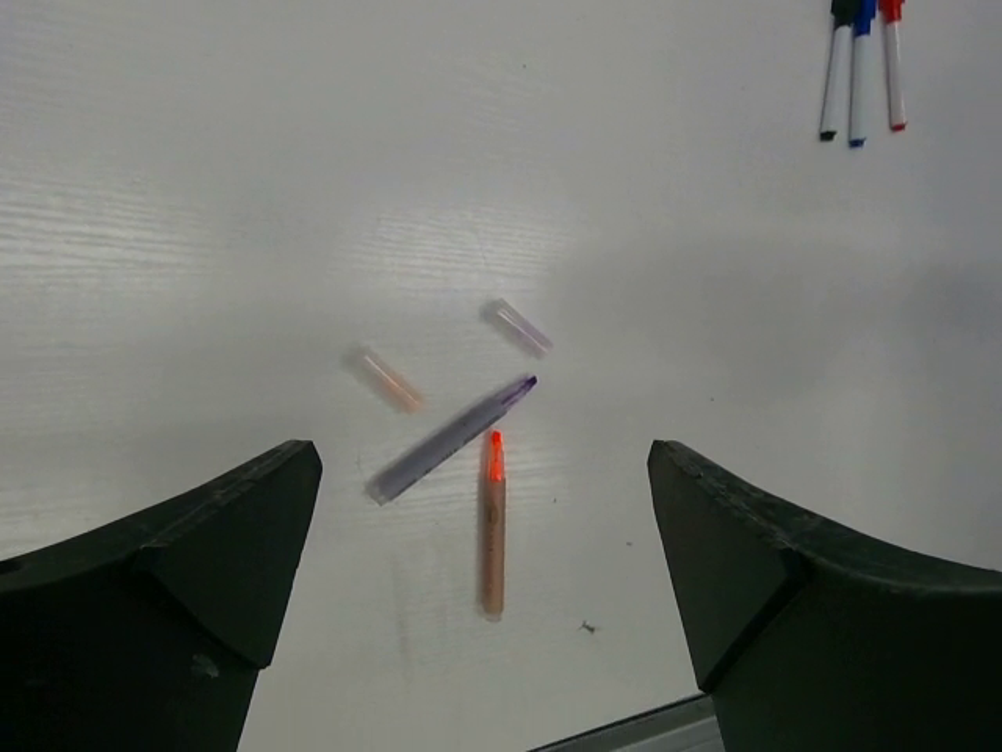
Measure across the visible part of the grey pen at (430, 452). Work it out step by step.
Physical size ≈ 10.5 cm
Edge pixels: (373, 496), (532, 376)
Size in the image = sqrt((532 - 373)^2 + (496 - 376)^2) = 199 px
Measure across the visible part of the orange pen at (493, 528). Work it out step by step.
Physical size ≈ 10.9 cm
Edge pixels: (493, 431), (493, 619)
Size in the image = 619 - 431 = 188 px
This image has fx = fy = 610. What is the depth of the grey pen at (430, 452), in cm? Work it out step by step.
Depth = focal length * physical size / size in the image = 610 * 10.5 / 199 = 32.2 cm
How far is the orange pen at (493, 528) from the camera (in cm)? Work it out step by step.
Depth = focal length * physical size / size in the image = 610 * 10.9 / 188 = 35.4 cm
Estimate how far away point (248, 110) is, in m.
0.26
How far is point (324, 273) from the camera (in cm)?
28.4
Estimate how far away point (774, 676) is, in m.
0.08
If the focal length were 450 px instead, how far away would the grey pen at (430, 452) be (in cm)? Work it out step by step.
Depth = focal length * physical size / size in the image = 450 * 10.5 / 199 = 23.7 cm
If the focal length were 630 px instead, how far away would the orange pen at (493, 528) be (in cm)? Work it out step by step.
Depth = focal length * physical size / size in the image = 630 * 10.9 / 188 = 36.5 cm
